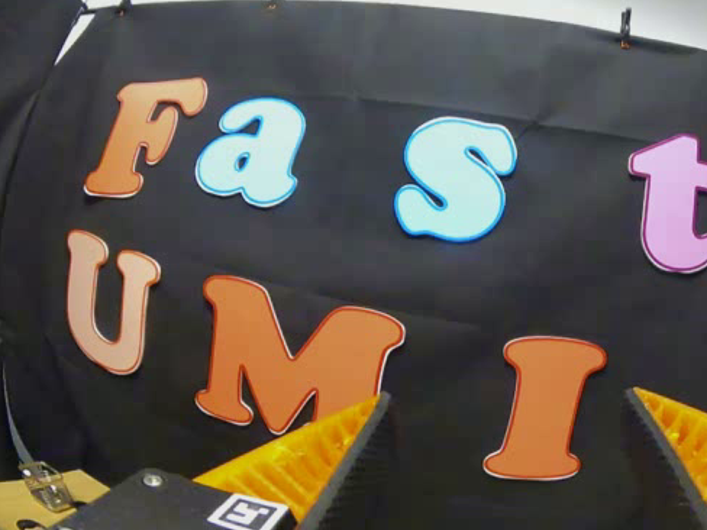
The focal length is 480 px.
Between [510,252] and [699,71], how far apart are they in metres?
0.595

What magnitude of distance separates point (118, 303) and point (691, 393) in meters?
1.041

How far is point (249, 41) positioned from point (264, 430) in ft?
3.050

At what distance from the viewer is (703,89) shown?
25.39 inches

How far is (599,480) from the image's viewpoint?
1.956 feet

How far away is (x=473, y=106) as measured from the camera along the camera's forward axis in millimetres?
770

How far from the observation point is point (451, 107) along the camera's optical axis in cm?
78.1

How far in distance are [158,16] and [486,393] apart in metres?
1.354

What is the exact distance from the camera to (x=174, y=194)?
890mm

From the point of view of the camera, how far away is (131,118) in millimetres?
986

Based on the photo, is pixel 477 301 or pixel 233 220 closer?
pixel 477 301

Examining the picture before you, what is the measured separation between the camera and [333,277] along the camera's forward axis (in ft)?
2.498

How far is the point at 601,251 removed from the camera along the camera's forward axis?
650 mm

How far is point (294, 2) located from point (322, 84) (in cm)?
35.1

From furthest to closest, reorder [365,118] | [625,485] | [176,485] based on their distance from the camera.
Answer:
[365,118] → [625,485] → [176,485]

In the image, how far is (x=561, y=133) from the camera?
704 millimetres

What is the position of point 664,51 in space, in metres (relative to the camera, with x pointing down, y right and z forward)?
(-0.492, 0.611, 0.691)

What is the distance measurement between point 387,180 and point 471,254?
0.205m

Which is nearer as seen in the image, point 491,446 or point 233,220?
point 491,446

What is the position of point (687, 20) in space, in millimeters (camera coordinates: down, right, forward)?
(-1185, 1371, 1338)

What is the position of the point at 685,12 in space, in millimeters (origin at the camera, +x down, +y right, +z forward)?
(-1245, 1379, 1340)

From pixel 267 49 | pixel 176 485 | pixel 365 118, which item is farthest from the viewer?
pixel 267 49
